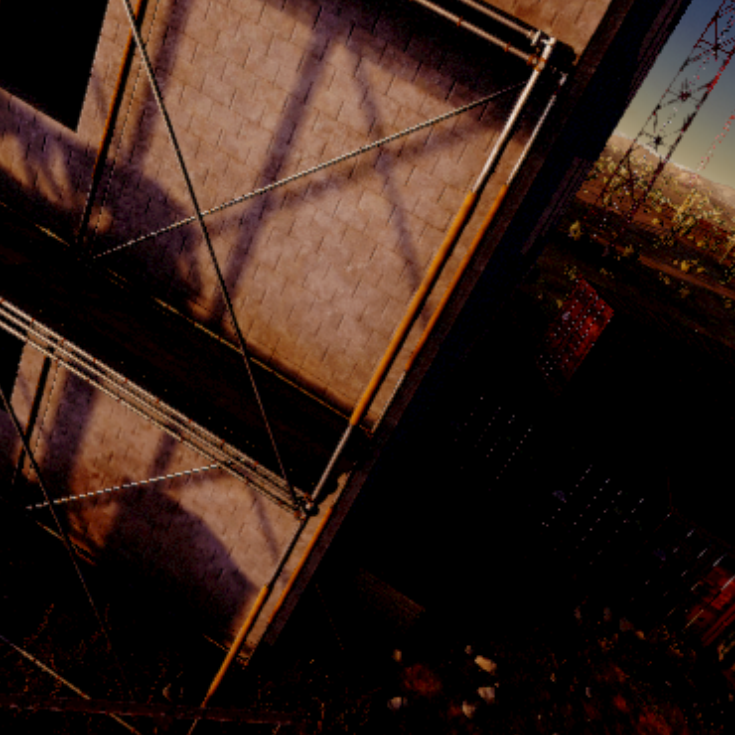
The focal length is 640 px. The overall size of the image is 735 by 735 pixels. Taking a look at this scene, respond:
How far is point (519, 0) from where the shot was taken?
5400mm

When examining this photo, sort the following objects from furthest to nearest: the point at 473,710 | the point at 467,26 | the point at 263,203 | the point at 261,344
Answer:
the point at 473,710 > the point at 261,344 > the point at 263,203 > the point at 467,26

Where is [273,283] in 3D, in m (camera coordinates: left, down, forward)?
(1.01, -0.92, 7.03)

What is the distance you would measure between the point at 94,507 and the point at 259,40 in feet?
20.9

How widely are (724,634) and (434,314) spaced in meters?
12.3

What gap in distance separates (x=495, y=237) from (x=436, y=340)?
1.25 m

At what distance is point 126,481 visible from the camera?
8662 mm

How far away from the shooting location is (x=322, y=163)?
6.25 m

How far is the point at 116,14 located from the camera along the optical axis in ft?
22.2

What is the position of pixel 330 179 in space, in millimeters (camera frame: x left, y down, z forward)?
(354, -1886, 6460)

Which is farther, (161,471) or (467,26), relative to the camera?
(161,471)

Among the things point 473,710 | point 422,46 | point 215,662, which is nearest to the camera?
point 422,46

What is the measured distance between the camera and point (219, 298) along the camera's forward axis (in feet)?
24.1

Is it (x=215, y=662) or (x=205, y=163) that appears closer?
(x=205, y=163)

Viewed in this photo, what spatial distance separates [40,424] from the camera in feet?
29.2

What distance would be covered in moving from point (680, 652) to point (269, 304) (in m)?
11.7

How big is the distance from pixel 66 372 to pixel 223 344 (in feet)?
7.91

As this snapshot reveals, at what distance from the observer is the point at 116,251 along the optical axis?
24.3 feet

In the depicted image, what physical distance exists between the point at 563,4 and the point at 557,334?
1208cm

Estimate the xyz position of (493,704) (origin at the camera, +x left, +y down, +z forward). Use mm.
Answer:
(-2044, 5420, 10058)

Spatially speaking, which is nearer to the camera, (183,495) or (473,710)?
(183,495)

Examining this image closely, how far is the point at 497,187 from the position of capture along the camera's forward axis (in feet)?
19.4

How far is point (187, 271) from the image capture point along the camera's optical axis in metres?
7.37
